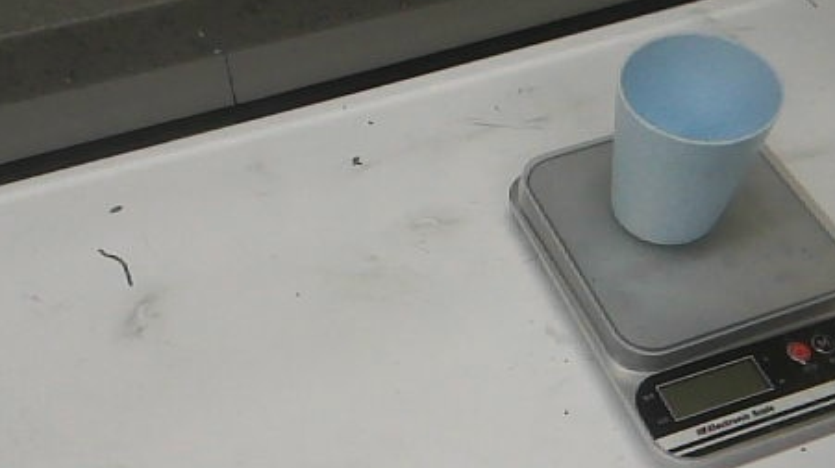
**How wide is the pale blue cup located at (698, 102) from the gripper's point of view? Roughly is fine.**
7 centimeters.

